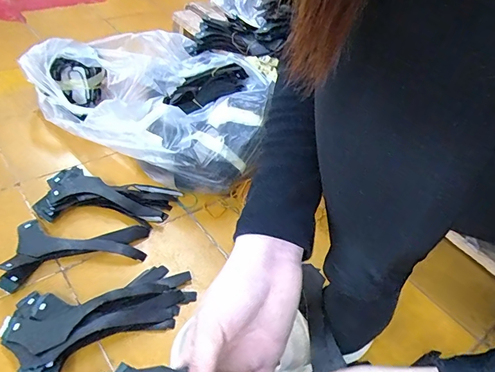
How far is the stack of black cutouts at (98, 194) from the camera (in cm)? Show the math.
Edge pixels: (47, 193), (179, 196)
Real span ≈ 21.1 cm
Span in pixels = √((179 - 47)² + (196 - 193)²) = 132 px
Focal length ≈ 400 px
Distance from the camera = focal length × real span / span in pixels = 400 × 21.1 / 132 = 63.9 cm
